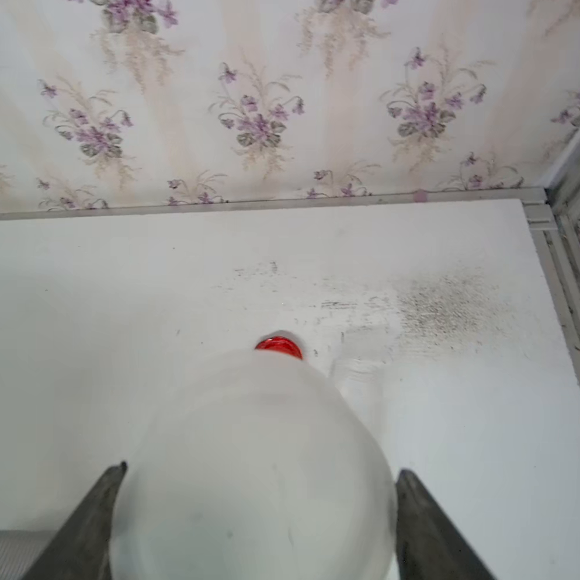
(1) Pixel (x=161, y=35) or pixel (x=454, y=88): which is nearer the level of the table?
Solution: Pixel (x=454, y=88).
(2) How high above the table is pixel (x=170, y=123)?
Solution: 4.9 inches.
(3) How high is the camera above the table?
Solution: 19.3 inches.
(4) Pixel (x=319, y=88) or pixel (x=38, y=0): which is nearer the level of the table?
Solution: Pixel (x=319, y=88).
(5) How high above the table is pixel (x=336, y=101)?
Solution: 5.4 inches.
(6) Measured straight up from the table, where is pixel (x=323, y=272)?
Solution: 0.0 inches.
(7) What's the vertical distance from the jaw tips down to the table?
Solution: 15.1 inches.
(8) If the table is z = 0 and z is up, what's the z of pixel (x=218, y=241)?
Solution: 0.0 inches.
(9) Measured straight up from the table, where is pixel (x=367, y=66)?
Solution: 6.9 inches.
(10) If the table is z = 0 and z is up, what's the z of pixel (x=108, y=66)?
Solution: 8.0 inches.
